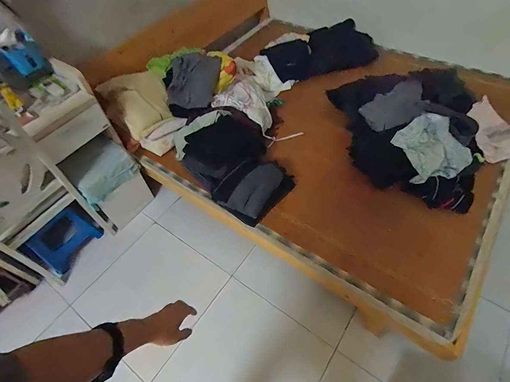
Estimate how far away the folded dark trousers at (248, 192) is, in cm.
142.1
